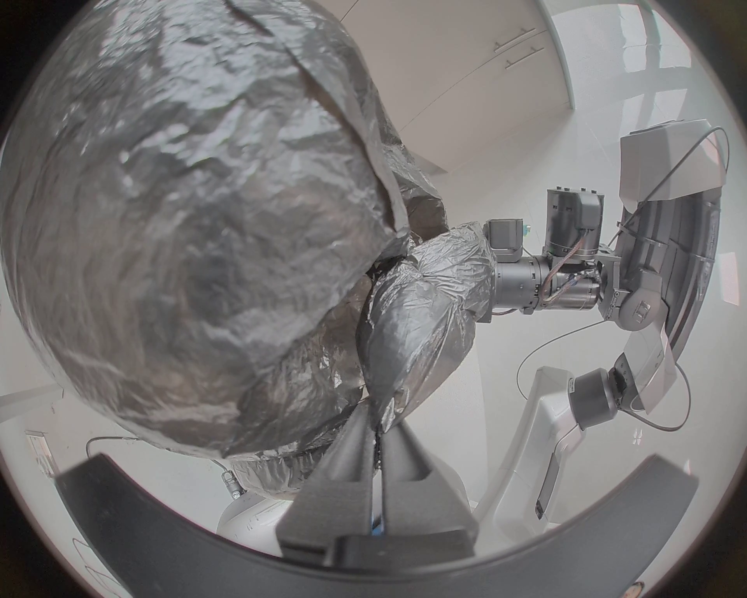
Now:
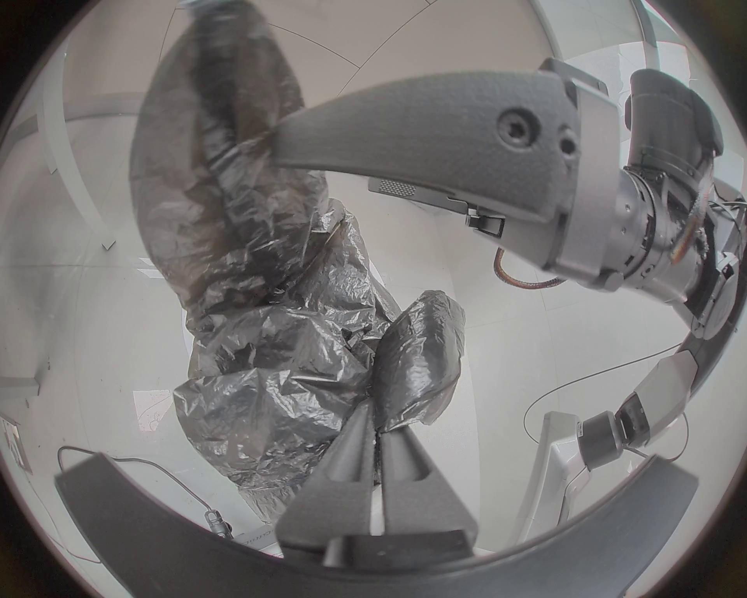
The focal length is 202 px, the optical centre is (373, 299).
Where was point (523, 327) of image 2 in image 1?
hidden
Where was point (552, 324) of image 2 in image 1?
hidden
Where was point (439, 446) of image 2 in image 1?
[443, 404]
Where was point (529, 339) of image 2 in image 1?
hidden
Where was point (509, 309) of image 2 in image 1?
hidden
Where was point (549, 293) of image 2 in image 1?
hidden
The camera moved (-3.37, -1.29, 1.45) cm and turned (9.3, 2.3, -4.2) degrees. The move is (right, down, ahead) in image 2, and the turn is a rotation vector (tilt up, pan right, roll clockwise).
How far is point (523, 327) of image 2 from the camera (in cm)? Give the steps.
In image 1: hidden, so can't triangulate
Depth ≈ 71.8 cm
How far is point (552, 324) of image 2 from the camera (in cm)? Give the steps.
In image 1: hidden, so can't triangulate
Depth ≈ 62.9 cm
